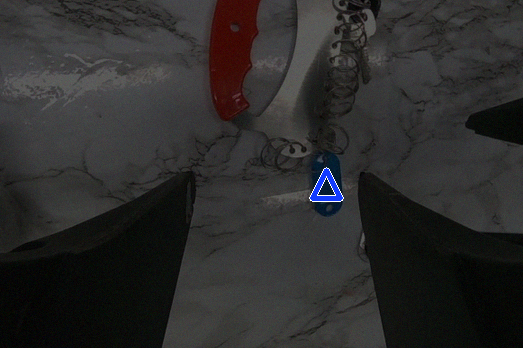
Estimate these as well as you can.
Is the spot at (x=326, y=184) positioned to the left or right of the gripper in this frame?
right

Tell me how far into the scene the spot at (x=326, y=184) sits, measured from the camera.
25.5 cm

